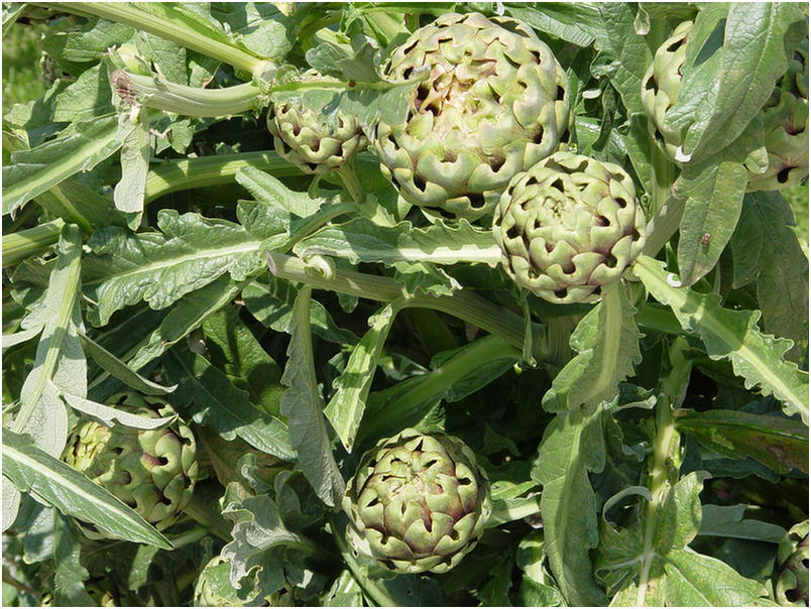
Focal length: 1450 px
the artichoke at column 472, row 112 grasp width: 113mm.
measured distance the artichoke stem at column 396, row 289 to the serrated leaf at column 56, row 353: 217mm.
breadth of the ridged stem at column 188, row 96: 17mm.
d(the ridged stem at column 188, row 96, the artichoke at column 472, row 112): 180mm.
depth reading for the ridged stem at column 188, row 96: 853mm.
